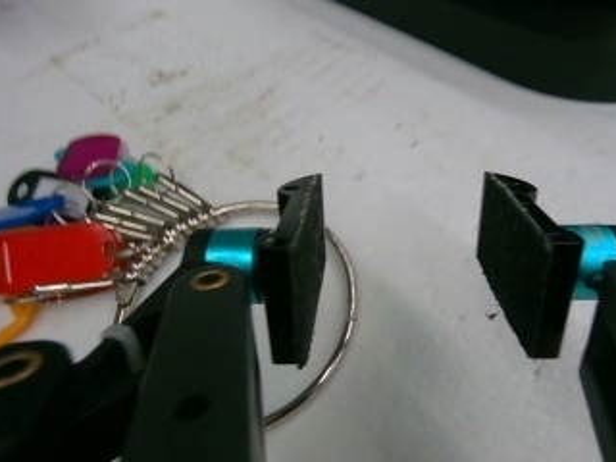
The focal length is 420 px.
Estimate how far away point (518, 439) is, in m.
0.122
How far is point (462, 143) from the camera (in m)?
0.195
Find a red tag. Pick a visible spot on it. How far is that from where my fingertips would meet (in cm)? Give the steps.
Where the fingertips would meet: pixel (402, 255), depth: about 11.2 cm
Red tag: pixel (43, 256), depth: about 14.5 cm
Ahead = object depth - fingertip depth = 14.5 - 11.2 = 3.3 cm
Right of the fingertips: about -12.3 cm
Down from the fingertips: about 0.3 cm
Distance = sqrt(ahead^2 + right^2 + down^2) = sqrt(3.3^2 + (-12.3)^2 + 0.3^2) = 12.7 cm
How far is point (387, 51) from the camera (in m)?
0.241
